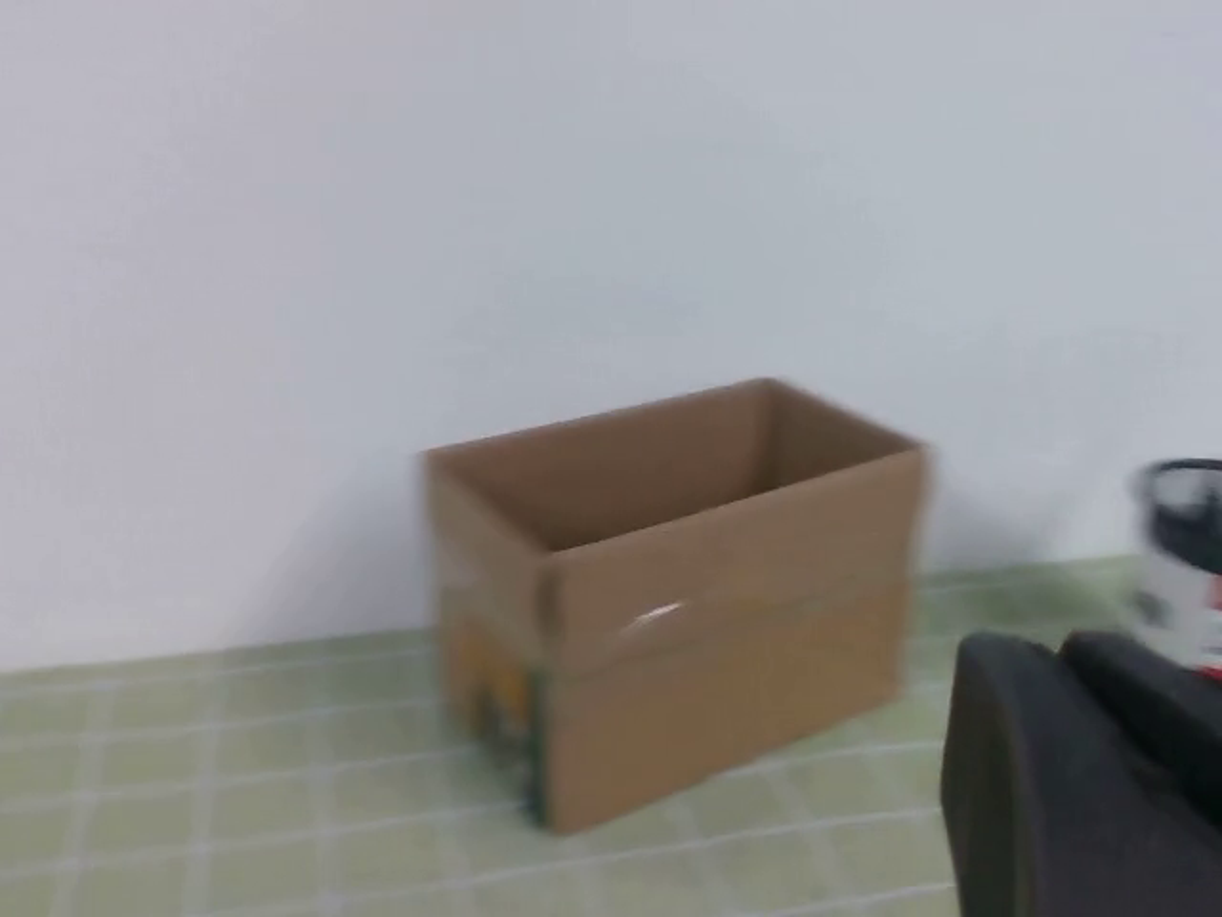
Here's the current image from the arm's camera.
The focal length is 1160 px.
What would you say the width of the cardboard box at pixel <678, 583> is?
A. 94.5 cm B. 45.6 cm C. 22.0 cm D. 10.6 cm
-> C.
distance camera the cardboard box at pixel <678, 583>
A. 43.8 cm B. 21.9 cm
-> A.
